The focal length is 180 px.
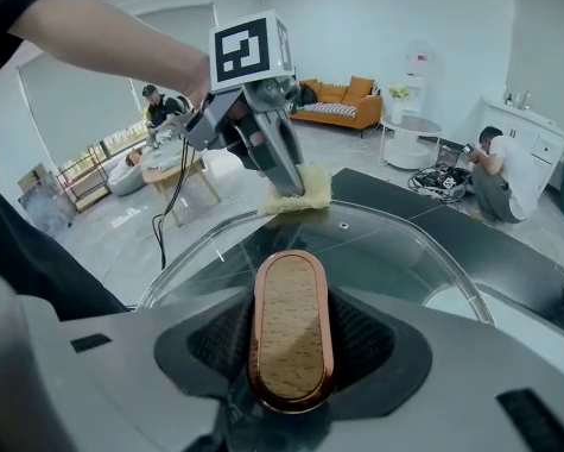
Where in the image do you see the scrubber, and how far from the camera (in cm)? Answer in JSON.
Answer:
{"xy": [318, 189], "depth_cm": 20.0}

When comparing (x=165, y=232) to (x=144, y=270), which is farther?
(x=165, y=232)

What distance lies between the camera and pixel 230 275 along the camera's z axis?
17.9 cm

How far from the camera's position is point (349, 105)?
216.4cm

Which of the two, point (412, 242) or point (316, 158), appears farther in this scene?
point (316, 158)

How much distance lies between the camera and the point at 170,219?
5.146 ft

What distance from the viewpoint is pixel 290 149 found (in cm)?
21.7

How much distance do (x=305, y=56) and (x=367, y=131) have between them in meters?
1.88

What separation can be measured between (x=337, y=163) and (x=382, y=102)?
4.956 feet

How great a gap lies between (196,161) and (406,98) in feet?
6.11

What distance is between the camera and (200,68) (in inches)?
5.60

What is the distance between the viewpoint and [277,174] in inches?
7.22

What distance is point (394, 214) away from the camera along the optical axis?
8.11 inches

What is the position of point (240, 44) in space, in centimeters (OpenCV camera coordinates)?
(-3.8, -14.9, 10.4)

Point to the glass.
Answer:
(390, 257)

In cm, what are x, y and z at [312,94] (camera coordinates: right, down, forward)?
(48.8, -213.3, 244.1)

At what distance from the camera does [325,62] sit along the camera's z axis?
2245mm

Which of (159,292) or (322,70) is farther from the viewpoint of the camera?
(322,70)

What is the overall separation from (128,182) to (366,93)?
3.58 metres
